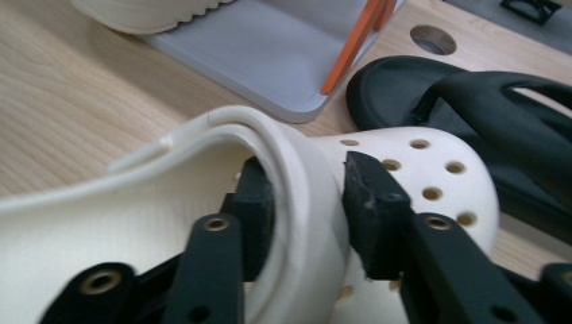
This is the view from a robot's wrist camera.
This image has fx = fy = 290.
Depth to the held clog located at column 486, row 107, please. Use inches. 6.9 in or so.
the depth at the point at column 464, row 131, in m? The depth is 0.209 m.
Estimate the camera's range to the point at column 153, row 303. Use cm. I'd estimate 6.2 cm.
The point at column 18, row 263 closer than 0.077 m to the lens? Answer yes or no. No
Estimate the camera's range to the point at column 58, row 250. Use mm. Around 148 mm.
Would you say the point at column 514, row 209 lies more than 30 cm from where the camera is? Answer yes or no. No
